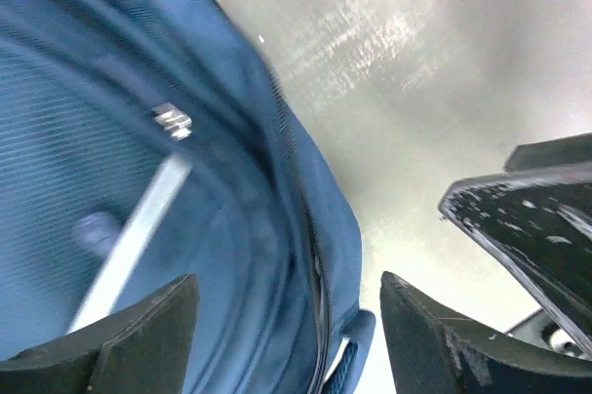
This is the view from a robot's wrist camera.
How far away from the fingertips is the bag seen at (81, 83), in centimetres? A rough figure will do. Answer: 15 cm
